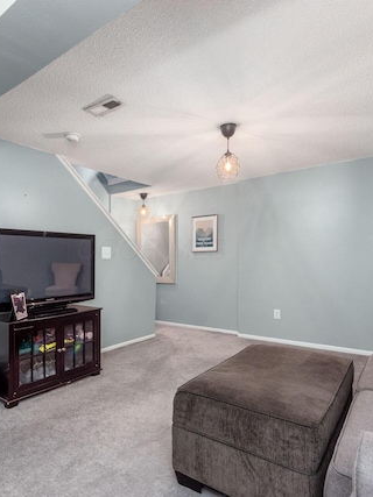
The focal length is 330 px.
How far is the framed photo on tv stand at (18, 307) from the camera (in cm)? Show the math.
Opposite edges: (17, 292), (21, 320)
Real size ≈ 21.3 cm
Size in the image = √((21 - 17)² + (320 - 292)²) = 28 px
Distance = focal length · real size / size in the image = 330 · 21.3 / 28 = 251.0 cm
